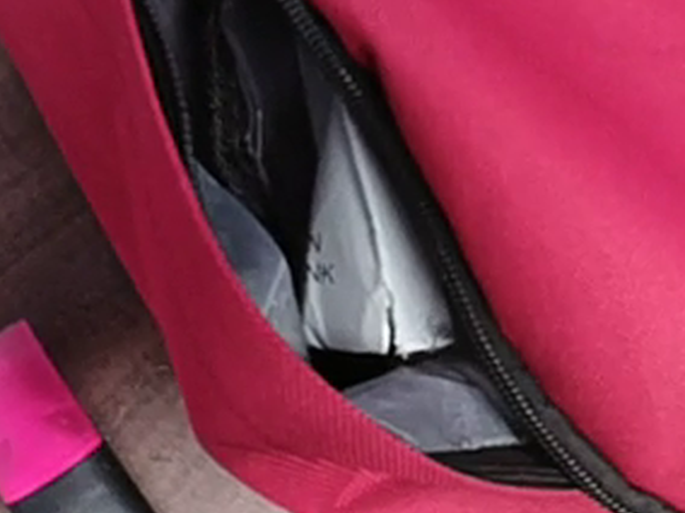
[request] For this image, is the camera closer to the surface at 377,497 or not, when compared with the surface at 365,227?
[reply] Yes.
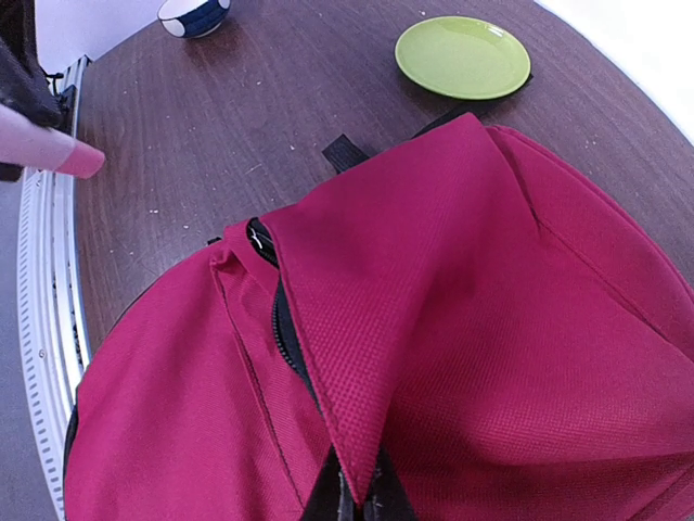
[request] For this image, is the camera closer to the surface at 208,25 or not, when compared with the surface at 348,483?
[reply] No.
